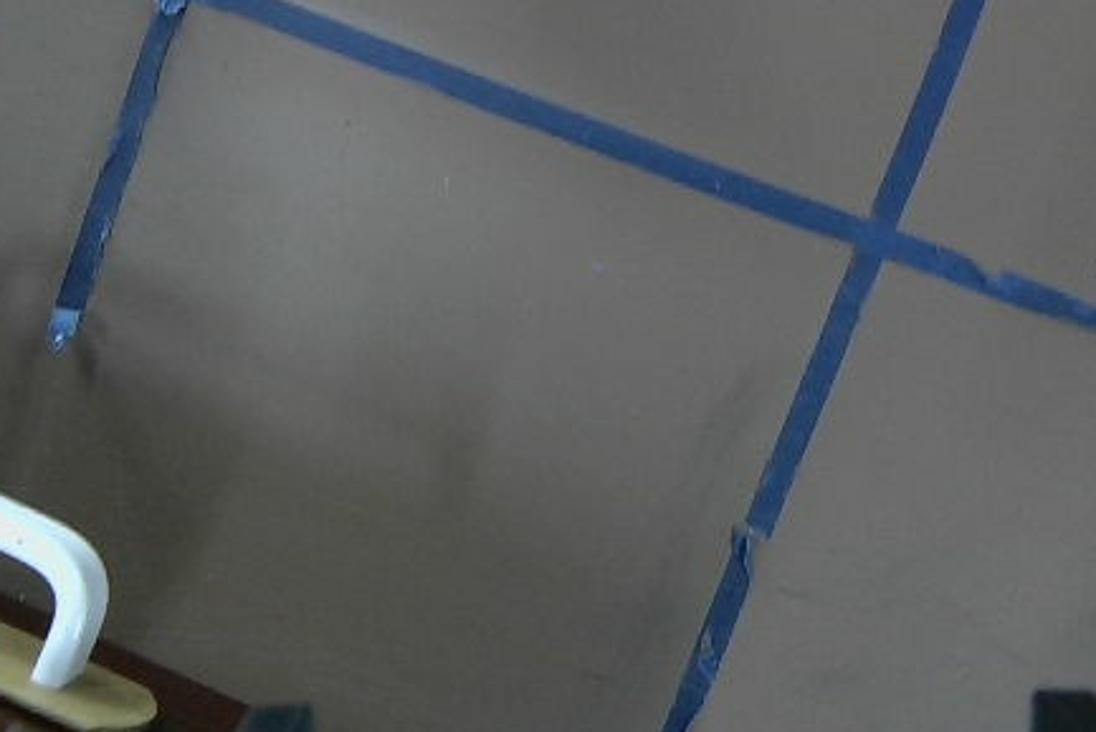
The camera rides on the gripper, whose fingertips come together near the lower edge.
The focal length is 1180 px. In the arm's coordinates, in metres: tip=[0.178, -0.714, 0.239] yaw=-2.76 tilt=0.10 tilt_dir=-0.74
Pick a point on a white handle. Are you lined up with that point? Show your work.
White handle: pixel (46, 545)
Spot straight below the gripper: (646, 456)
Error right in the picture ≈ -0.134 m
Error up in the picture ≈ 0.003 m
Picture right, in the arm's axes = (cos(yaw), sin(yaw)) = (cos(-2.76), sin(-2.76)) = (-0.928, -0.372)
Picture up, in the arm's axes = (-sin(yaw), cos(yaw)) = (0.372, -0.928)
Move = error right × picture right + error up × picture up = -0.134 × (-0.928, -0.372) + 0.003 × (0.372, -0.928) = (0.125, 0.047) m
New position = tip + move = (0.178, -0.714) + (0.125, 0.047) = (0.303, -0.667) m
Distance to move = √(0.125² + 0.047²) = 0.134 m
Lined up (within 0.02 m)? 0.134 ≥ 0.02, so no
